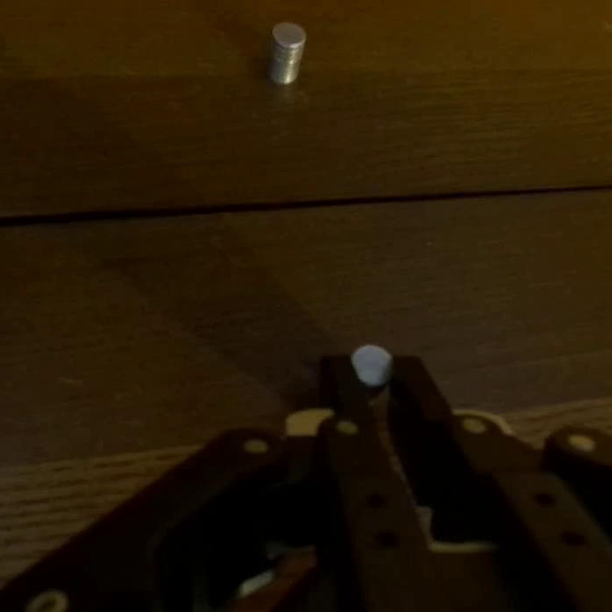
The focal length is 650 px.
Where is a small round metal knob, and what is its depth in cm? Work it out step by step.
Position in the image: (372, 361)
Edges: (364, 345), (384, 385)
Size in the image = sqrt((384 - 364)**2 + (385 - 345)**2) = 45 px
Real size ~ 1.2 cm
Distance from the camera = focal length * real size / size in the image = 650 * 1.2 / 45 = 17.3 cm
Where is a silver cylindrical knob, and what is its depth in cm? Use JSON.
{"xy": [288, 55], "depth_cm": 21.6}
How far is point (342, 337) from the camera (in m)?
0.183
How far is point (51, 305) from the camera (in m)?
0.178
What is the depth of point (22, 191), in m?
0.193
